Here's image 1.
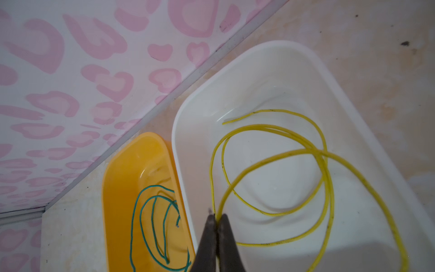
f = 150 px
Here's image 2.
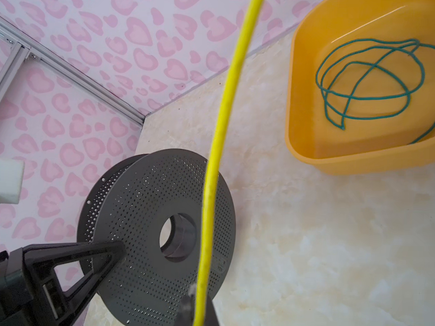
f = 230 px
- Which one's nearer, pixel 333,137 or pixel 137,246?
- Pixel 137,246
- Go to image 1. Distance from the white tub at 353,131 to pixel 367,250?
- Roughly 10.9 centimeters
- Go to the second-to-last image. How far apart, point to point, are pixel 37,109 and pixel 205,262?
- Roughly 36.0 centimeters
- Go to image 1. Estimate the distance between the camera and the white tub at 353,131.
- Roughly 10.6 centimeters
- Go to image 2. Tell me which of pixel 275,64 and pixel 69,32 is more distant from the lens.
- Pixel 69,32
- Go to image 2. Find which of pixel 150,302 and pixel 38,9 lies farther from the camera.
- Pixel 38,9
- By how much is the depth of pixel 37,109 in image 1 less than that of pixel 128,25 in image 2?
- 30.9 centimeters
